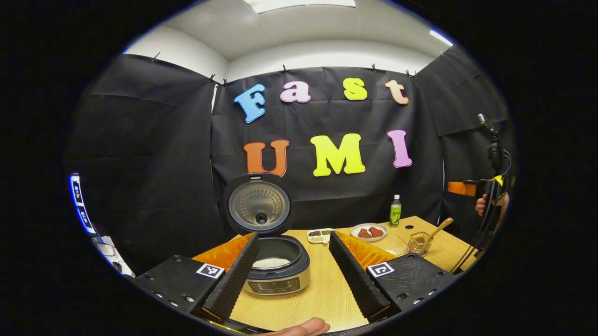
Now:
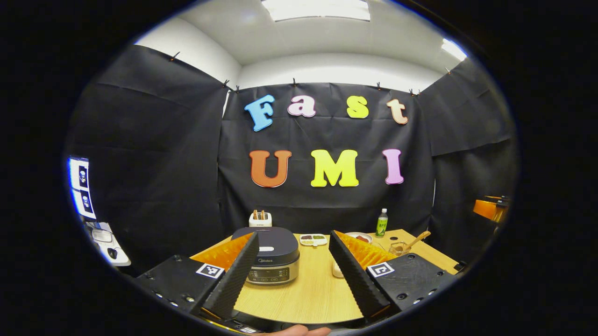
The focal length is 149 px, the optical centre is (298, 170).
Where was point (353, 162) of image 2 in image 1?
[357, 146]
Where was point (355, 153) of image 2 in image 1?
[358, 136]
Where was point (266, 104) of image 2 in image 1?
[257, 94]
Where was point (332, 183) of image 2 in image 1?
[337, 170]
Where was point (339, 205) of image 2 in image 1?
[346, 195]
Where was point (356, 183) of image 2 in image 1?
[362, 168]
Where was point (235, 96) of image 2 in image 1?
[223, 89]
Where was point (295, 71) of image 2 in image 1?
[285, 60]
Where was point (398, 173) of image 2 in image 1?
[406, 155]
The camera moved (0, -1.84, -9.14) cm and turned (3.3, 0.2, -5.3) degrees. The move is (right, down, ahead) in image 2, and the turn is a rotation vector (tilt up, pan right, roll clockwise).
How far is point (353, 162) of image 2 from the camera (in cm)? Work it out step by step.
Same point in image 1: (357, 146)
Lens distortion: small
Without the rotation = (357, 146) rotated by (-3.3, -0.2, 5.3) degrees = (358, 160)
Parallax in x = 358 − 353 = 5 px, too small to triangulate
Estimated depth ≈ 99.6 cm
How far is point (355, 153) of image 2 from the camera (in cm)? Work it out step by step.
Same point in image 1: (358, 136)
Lens distortion: too large to triangulate
Estimated depth ≈ 100.2 cm
